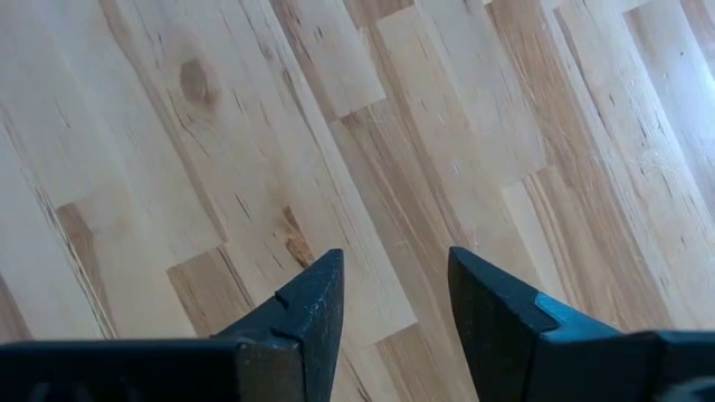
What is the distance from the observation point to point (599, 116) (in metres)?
0.252

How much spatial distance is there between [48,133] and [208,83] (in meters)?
0.102

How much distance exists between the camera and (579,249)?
251 mm

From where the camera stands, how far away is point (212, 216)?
0.760 feet

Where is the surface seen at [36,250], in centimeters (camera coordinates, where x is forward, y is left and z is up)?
(22.1, 20.3, -3.0)

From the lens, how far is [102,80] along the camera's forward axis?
22.7cm

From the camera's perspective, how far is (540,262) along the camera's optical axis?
24.8 centimetres

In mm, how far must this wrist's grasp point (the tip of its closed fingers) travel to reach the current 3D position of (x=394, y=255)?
133

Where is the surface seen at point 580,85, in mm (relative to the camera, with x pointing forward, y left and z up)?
(252, -152, 82)

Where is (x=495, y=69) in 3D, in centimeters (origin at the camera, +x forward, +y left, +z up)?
(24.7, -9.0, 9.1)

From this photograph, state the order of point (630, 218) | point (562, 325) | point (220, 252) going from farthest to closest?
1. point (630, 218)
2. point (220, 252)
3. point (562, 325)

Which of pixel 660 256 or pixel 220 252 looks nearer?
pixel 220 252

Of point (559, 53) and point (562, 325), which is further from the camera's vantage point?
point (559, 53)

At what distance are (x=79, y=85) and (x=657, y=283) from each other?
1.347 feet

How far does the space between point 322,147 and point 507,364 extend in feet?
0.617

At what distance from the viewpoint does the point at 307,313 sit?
66 mm

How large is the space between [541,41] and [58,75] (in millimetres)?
317

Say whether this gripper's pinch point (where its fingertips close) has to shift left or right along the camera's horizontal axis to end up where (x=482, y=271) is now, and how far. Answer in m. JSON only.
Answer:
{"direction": "right", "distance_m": 0.018}

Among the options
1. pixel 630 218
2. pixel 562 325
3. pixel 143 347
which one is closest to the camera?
pixel 143 347

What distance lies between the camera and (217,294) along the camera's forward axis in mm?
231

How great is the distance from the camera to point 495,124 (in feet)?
0.809

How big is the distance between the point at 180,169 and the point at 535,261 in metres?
0.244

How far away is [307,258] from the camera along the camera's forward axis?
236 millimetres

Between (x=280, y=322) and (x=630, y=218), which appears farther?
(x=630, y=218)

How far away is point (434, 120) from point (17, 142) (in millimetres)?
262

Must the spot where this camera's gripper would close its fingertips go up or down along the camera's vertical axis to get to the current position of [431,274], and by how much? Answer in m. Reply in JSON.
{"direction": "down", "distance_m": 0.030}

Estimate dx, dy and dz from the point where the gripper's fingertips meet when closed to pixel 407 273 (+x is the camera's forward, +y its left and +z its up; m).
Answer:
(0.132, -0.019, -0.029)
